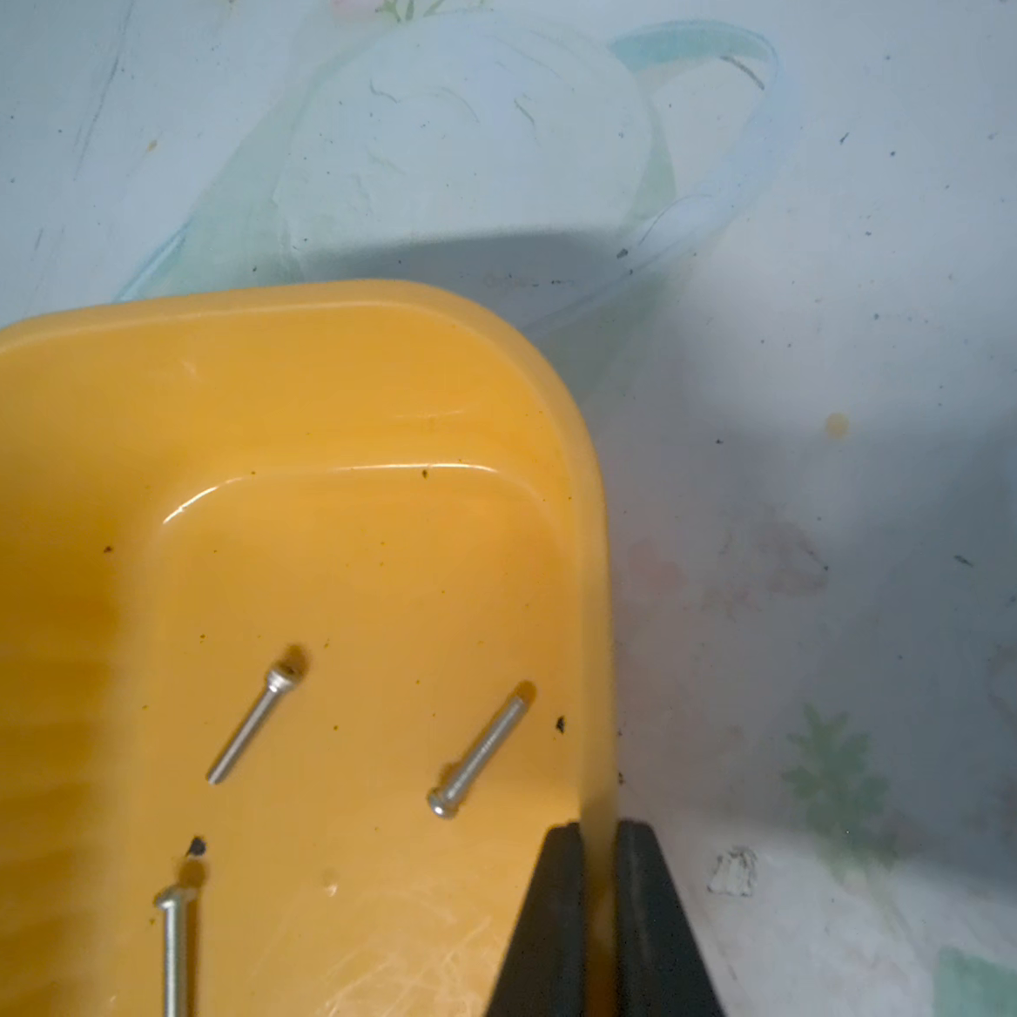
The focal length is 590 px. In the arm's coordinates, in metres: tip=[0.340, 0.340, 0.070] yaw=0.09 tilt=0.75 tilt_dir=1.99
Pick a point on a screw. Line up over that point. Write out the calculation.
Screw: at (447, 797)
Going straight down, the gripper lands at: (653, 783)
Error right in the image ≈ -0.048 m
Error up in the image ≈ -0.003 m
Image right, in the arm's axes = (cos(yaw), sin(yaw)) = (cos(0.09), sin(0.09)) = (0.996, 0.090)
Image up, in the arm's axes = (-sin(yaw), cos(yaw)) = (-0.090, 0.996)
Move = error right * image right + error up * image up = -0.048 * (0.996, 0.090) + (-0.003) * (-0.090, 0.996) = (-0.048, -0.007) m
Goal = tip + move = (0.340, 0.340) + (-0.048, -0.007) = (0.292, 0.333) m
Length of the move = sqrt((-0.048)^2 + (-0.007)^2) = 0.049 m
Already lined up (within 0.02 m)? 0.049 >= 0.02, so no
